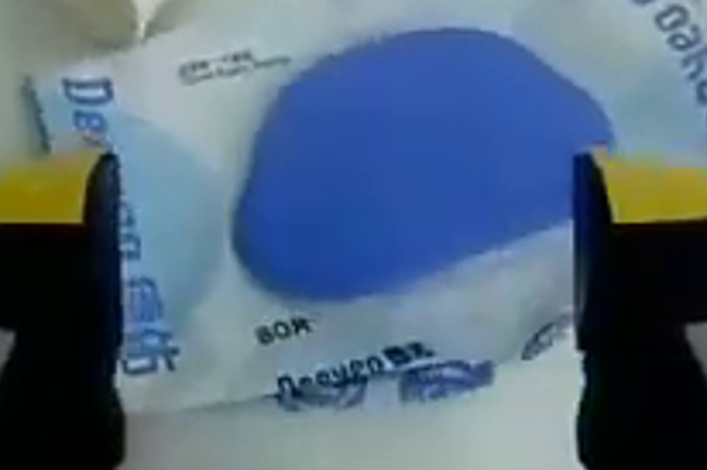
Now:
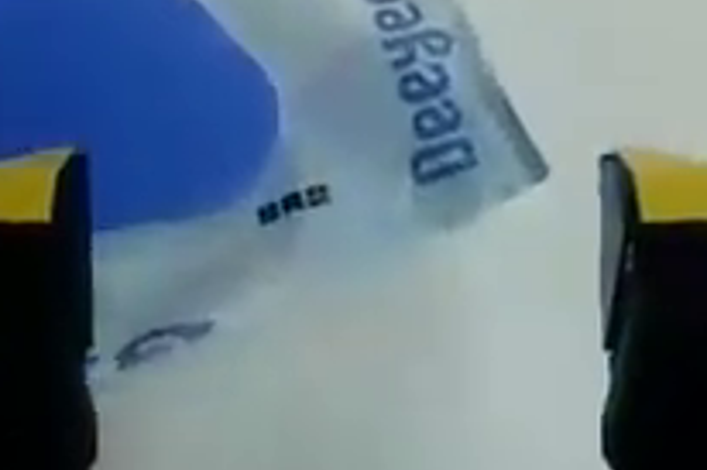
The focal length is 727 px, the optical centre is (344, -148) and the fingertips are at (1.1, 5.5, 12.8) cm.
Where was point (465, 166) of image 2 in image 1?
out of view
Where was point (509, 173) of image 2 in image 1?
out of view
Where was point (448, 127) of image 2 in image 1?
out of view
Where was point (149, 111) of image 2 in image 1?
[503, 149]
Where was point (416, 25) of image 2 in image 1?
[700, 42]
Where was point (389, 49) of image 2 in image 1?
[685, 64]
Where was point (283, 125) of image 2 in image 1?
[617, 139]
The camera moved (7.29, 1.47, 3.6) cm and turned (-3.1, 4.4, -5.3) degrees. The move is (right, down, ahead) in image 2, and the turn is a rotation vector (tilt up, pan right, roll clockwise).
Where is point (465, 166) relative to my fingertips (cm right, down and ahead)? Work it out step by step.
Match in image 1: out of view, so can't triangulate
Depth by eye ≈ 16.1 cm
Right of the camera ≈ 2.9 cm
Down from the camera ≈ 7.5 cm
From the fingertips = (right, down, depth) - fingertips = (2.9, 7.5, 16.1) - (1.1, 5.5, 12.8) = (1.8, 2.0, 3.3) cm
Between the fingers? no
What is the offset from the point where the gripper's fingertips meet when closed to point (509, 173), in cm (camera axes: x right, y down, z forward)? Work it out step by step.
Match in image 1: out of view, so can't triangulate
Depth by eye ≈ 16.0 cm
Right of the camera ≈ 4.0 cm
Down from the camera ≈ 7.8 cm
From the fingertips = (right, down, depth) - fingertips = (4.0, 7.8, 16.0) - (1.1, 5.5, 12.8) = (2.9, 2.3, 3.2) cm
Between the fingers? no
